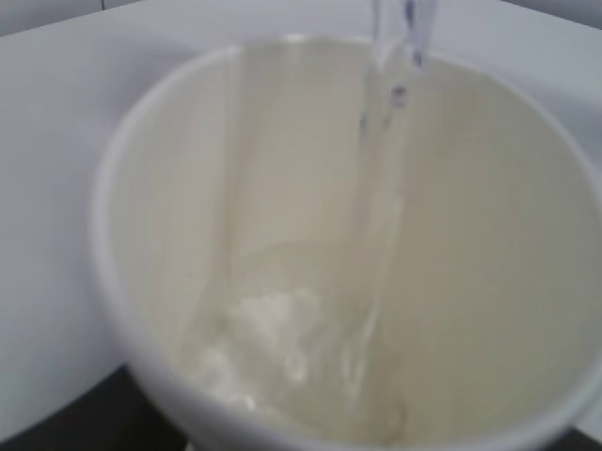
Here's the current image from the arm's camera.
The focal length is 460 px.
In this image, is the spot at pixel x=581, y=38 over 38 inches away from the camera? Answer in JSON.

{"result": false}

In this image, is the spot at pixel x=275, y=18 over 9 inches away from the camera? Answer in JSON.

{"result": true}

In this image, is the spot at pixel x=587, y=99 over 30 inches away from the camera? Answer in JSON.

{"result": false}

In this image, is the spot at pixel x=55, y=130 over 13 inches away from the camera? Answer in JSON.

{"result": false}

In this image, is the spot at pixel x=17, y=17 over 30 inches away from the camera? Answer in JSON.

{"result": false}

